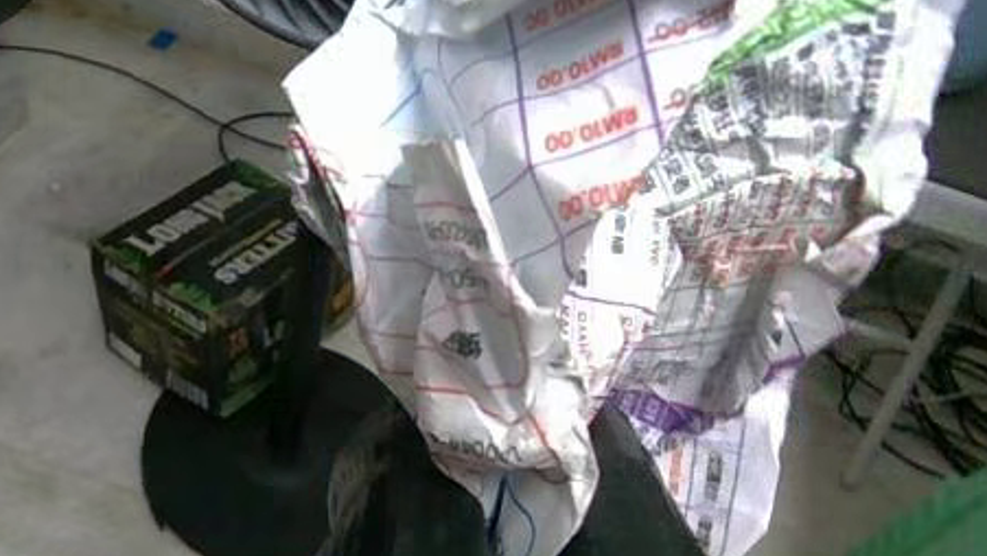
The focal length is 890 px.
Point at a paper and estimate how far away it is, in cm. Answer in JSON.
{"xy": [616, 108], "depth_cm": 6.2}
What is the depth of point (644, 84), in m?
0.062
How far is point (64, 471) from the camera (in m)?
0.880
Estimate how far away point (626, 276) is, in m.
0.068
